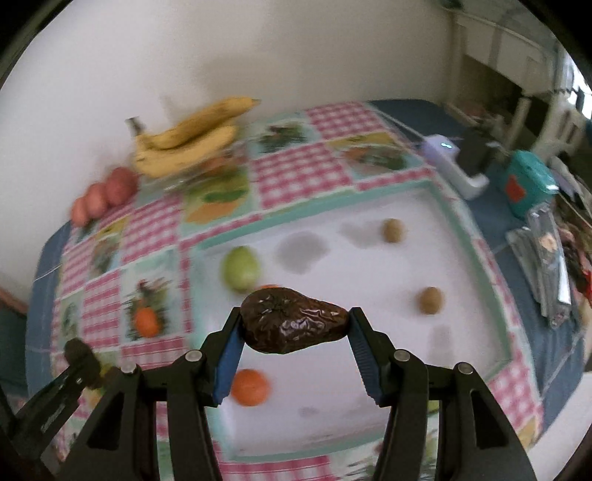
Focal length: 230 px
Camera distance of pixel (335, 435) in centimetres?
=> 15.6
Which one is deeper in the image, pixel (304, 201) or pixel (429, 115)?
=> pixel (429, 115)
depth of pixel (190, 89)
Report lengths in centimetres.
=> 30.2
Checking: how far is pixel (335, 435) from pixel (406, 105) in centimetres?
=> 57.2
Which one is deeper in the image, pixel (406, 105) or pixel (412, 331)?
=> pixel (406, 105)
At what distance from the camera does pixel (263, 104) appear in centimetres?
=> 36.8
